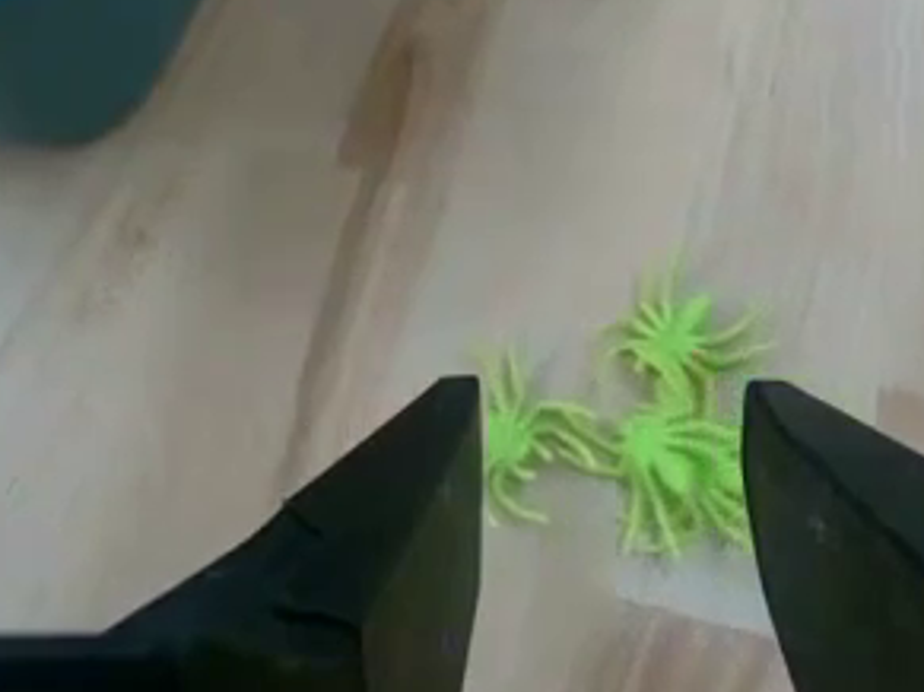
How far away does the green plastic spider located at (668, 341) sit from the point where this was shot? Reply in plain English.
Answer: Roughly 0.189 metres.
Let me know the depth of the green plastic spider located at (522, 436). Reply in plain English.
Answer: Roughly 0.182 metres from the viewpoint.
